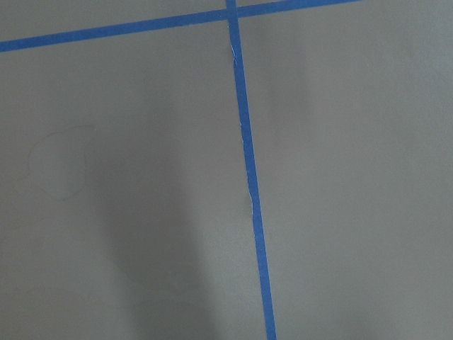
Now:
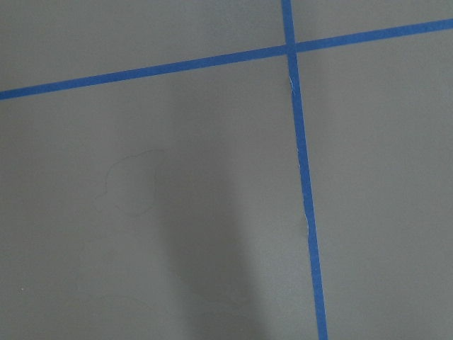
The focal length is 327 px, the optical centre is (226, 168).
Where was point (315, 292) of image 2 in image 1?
[260, 274]
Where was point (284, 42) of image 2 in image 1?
[224, 6]
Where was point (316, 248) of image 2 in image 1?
[261, 227]
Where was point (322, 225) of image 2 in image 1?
[267, 203]
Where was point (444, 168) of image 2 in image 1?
[388, 141]
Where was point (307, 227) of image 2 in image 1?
[251, 205]
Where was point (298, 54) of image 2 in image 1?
[239, 19]
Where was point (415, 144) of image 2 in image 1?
[360, 117]
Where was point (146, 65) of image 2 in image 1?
[70, 29]
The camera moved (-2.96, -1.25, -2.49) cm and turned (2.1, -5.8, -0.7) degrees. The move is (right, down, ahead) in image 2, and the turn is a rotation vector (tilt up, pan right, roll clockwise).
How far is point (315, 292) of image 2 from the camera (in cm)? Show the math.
Match in image 1: (260, 274)
Lens distortion: small
Without the rotation = (260, 274) rotated by (-2.1, 5.8, 0.7) degrees = (293, 290)
Disparity in x = 293 - 315 = -22 px
Pixels from centre = 293 - 226 = 67 px
Depth = (focal length * move right - pixels from centre * move ahead) / disparity = (327 * (-2.96) - 67 * (-2.49)) / (-22) = (-967.92 - (-166.83)) / (-22) = -801.09 / (-22) = 36.4 cm
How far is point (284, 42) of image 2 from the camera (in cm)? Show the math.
Match in image 1: (224, 6)
Lens distortion: small
Without the rotation = (224, 6) rotated by (-2.1, 5.8, 0.7) degrees = (259, 20)
Disparity in x = 259 - 284 = -25 px
Pixels from centre = 259 - 226 = 33 px
Depth = (focal length * move right - pixels from centre * move ahead) / disparity = (327 * (-2.96) - 33 * (-2.49)) / (-25) = (-967.92 - (-82.17)) / (-25) = -885.75 / (-25) = 35.4 cm
